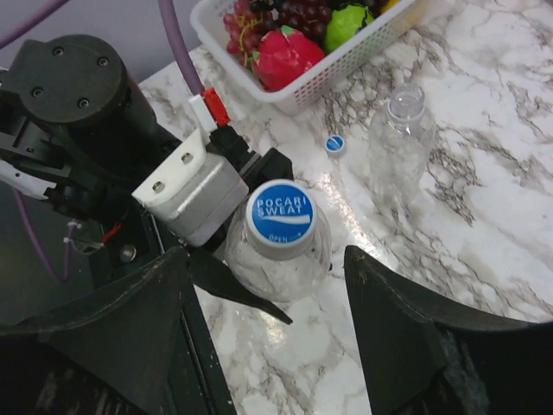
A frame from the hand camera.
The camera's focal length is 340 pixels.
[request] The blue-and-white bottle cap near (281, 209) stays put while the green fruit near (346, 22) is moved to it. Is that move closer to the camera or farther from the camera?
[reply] closer
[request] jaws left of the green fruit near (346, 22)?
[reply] Yes.
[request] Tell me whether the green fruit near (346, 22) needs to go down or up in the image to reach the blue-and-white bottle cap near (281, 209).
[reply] down
